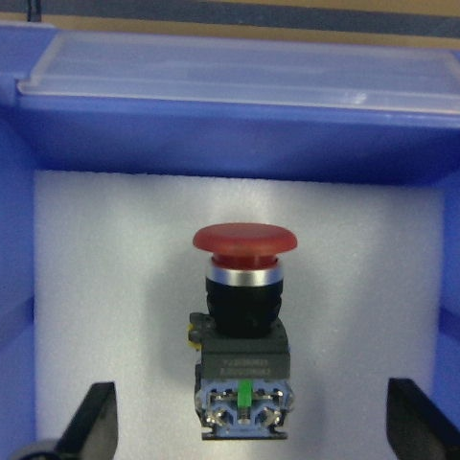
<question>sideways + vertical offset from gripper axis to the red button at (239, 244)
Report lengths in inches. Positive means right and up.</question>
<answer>-0.2, +2.1</answer>
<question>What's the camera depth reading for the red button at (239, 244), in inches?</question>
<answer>6.2</answer>
